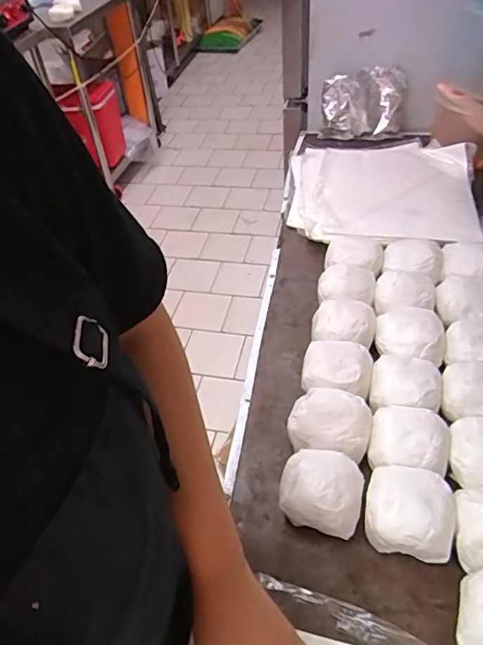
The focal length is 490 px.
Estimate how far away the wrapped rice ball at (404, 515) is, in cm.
46.2
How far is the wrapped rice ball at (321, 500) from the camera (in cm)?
48.9
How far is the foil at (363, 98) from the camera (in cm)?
99.8
